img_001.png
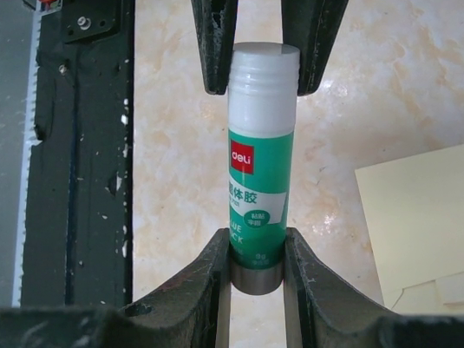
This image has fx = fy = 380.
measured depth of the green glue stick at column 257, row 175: 108 millimeters
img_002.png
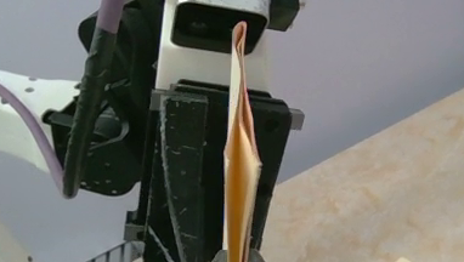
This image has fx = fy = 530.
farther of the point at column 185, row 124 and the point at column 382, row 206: the point at column 382, row 206
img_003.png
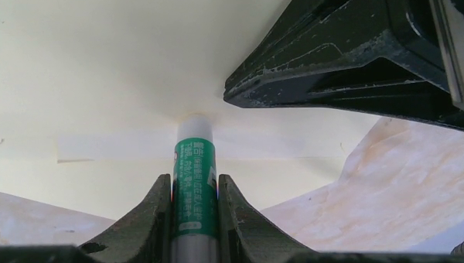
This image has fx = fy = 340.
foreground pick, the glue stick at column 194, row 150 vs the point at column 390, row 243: the glue stick at column 194, row 150
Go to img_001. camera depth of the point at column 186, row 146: 349 millimeters
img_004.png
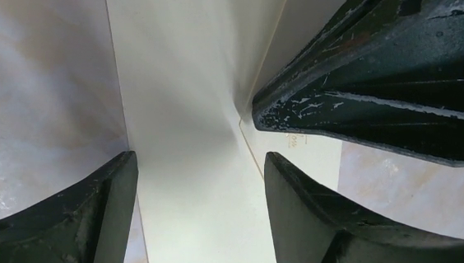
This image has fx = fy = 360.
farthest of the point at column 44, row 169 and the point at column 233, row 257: the point at column 233, row 257
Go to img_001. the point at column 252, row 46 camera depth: 99 millimeters
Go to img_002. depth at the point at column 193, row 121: 252 millimeters
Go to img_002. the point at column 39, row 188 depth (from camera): 869 millimeters
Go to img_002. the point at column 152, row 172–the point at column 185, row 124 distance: 36 millimeters
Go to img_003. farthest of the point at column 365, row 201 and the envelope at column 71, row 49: the point at column 365, row 201
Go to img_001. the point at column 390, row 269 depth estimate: 259 millimeters
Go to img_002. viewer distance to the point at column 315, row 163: 926 millimeters
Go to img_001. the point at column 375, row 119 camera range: 287 millimeters
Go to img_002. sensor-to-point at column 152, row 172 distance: 271 millimeters
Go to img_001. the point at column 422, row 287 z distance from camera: 248 millimeters
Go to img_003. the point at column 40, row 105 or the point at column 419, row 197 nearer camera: the point at column 40, row 105
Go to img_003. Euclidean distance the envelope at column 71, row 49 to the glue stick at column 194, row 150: 65 millimeters
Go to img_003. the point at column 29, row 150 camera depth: 160 millimeters
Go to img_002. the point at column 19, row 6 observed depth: 773 millimeters
